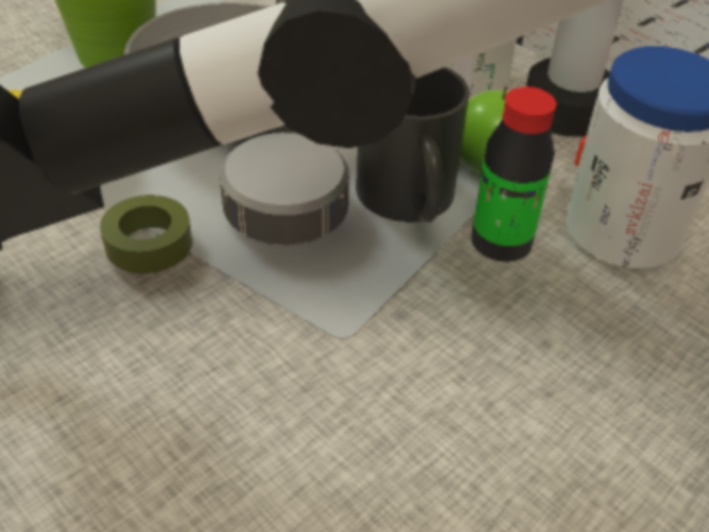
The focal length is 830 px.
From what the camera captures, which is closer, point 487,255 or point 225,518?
point 225,518

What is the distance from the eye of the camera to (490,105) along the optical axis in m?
0.571

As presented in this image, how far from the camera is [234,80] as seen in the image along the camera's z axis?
36.0cm

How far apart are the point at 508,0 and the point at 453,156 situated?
248 millimetres

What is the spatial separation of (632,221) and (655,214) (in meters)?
0.015

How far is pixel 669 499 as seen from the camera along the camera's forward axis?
41.9 centimetres

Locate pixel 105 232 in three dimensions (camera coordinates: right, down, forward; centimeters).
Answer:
(-15.2, -2.1, 52.3)

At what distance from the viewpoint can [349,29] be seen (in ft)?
1.097

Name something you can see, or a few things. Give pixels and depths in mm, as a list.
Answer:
- mug [407,147]: 524 mm
- can [285,190]: 533 mm
- jar [649,154]: 475 mm
- bottle [515,177]: 495 mm

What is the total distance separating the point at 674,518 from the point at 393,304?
0.666 ft

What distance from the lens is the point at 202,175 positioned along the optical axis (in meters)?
0.596

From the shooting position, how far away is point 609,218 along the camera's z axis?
1.698 ft

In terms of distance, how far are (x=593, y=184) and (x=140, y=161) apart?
283 millimetres

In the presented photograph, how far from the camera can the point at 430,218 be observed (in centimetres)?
52.2

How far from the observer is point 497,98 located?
1.886ft

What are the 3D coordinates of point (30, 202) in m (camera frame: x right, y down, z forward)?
(-0.154, -0.031, 0.410)
